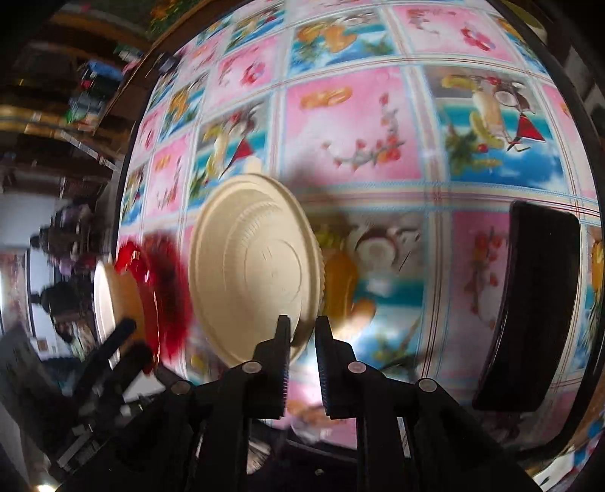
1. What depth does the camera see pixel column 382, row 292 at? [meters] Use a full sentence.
Pixel column 382, row 292 appears at a camera distance of 0.167 meters.
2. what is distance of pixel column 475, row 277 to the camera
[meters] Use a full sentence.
Pixel column 475, row 277 has a depth from the camera of 0.133 meters.
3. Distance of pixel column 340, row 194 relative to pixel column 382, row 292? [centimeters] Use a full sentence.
The distance of pixel column 382, row 292 from pixel column 340, row 194 is about 8.6 centimeters.
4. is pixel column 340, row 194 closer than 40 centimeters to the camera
yes
